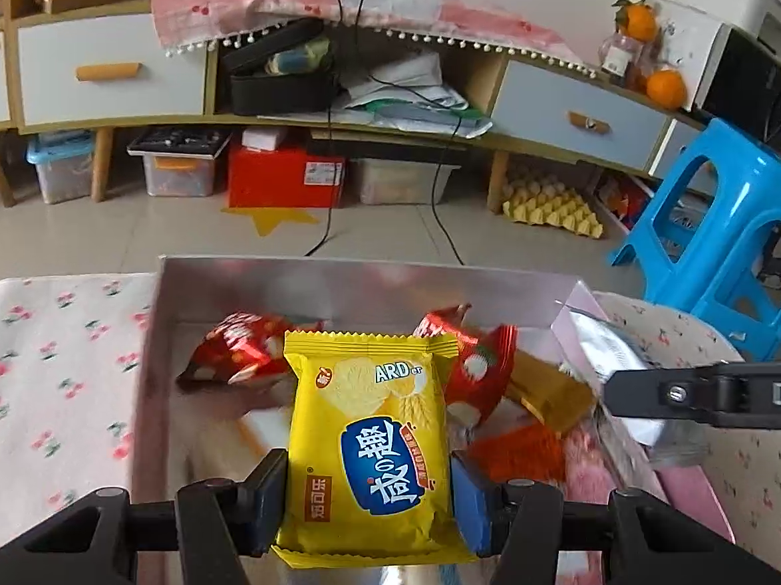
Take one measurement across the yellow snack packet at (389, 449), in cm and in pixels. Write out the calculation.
True size ≈ 4.8 cm
Opposite edges: (289, 449), (447, 449)
Apparent size = 447 - 289 = 158 px
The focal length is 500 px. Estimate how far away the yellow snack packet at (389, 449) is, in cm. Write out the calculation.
Depth = focal length · true size / apparent size = 500 · 4.8 / 158 = 15.2 cm
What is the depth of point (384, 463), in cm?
14.4
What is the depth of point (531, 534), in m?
0.079
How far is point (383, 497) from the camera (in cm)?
13.7
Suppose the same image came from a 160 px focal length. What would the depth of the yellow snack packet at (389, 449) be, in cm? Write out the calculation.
Depth = focal length · true size / apparent size = 160 · 4.8 / 158 = 4.9 cm
